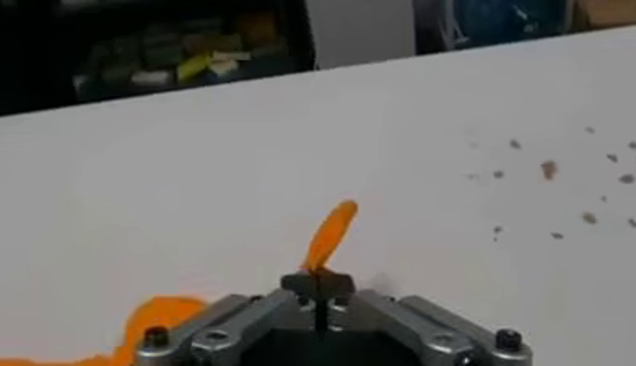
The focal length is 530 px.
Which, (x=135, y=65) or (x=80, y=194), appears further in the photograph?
(x=135, y=65)

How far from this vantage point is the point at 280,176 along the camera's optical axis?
1.220 feet

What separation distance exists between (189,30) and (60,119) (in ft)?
4.72

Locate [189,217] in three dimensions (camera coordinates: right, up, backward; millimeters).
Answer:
(-88, -23, -360)

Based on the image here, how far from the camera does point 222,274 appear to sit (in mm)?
320

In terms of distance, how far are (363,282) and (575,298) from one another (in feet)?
0.34

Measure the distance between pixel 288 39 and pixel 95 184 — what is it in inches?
54.21

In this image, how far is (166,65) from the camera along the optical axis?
5.954 feet

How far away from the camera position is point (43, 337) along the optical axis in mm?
308

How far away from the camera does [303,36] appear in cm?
168.1

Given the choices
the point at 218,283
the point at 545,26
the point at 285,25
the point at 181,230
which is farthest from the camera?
the point at 285,25

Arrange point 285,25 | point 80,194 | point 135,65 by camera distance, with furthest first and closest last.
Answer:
1. point 135,65
2. point 285,25
3. point 80,194

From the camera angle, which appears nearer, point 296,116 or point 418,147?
point 418,147

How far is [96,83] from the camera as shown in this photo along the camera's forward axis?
5.796ft

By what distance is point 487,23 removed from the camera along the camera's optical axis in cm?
148.3

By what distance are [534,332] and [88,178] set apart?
0.33 metres

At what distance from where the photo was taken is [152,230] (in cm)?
35.7

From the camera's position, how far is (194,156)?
0.41 meters

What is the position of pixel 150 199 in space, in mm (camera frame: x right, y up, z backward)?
(-121, -12, -379)

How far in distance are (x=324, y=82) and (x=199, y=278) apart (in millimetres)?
205

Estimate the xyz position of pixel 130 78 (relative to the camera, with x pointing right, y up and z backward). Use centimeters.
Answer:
(-63.9, 35.4, -176.3)

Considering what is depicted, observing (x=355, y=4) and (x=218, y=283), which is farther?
(x=355, y=4)

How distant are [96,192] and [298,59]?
1388 mm
